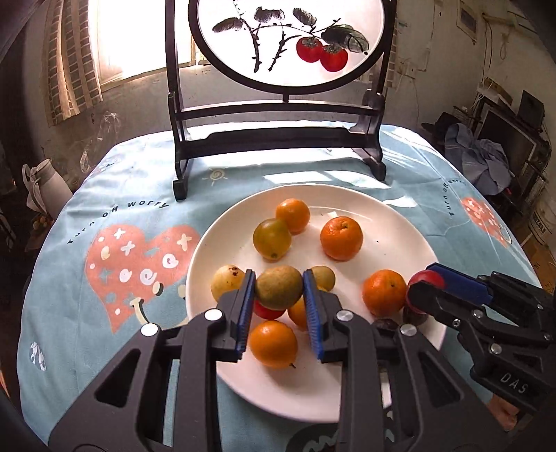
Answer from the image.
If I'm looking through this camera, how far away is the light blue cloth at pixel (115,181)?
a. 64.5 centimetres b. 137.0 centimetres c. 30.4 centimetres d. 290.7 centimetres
c

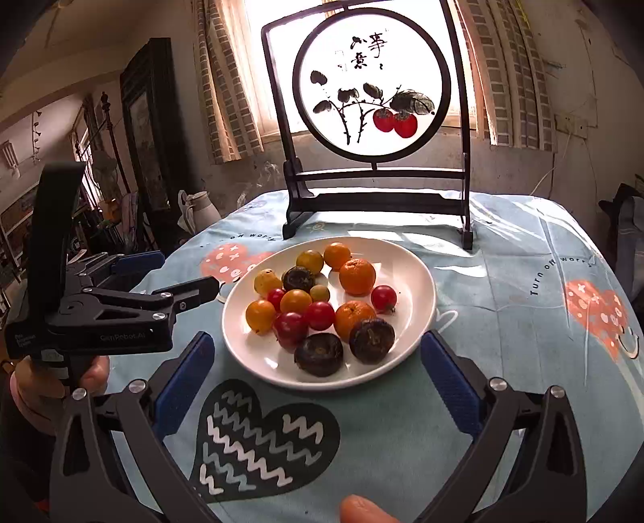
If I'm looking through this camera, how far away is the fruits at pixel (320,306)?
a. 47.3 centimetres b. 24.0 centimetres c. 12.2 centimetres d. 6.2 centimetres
b

